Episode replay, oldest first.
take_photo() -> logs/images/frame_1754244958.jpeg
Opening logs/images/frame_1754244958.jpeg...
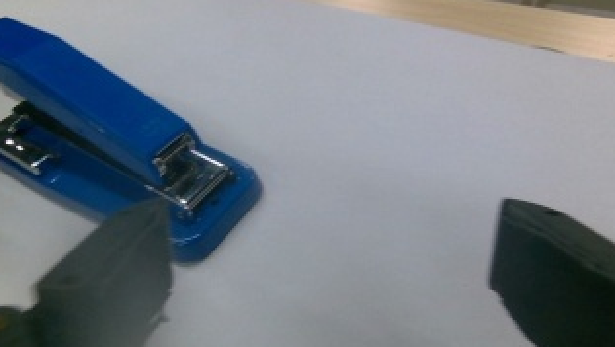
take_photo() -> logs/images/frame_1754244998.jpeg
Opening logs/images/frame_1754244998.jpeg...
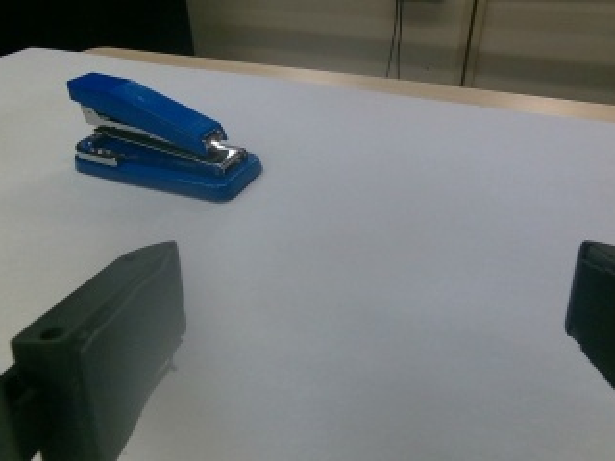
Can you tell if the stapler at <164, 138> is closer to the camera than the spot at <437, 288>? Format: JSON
{"answer": false}
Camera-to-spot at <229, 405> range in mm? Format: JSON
{"answer_mm": 160}
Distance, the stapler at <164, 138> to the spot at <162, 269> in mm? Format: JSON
{"answer_mm": 210}
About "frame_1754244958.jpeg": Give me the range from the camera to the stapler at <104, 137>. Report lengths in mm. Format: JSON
{"answer_mm": 152}
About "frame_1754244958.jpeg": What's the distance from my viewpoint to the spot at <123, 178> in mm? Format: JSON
{"answer_mm": 166}
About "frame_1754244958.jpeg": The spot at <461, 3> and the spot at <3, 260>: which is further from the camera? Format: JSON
{"answer": "spot at <461, 3>"}
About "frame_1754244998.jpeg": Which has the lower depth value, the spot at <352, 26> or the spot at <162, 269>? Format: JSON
{"answer": "spot at <162, 269>"}
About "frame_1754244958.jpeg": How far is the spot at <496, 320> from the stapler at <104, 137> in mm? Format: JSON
{"answer_mm": 148}
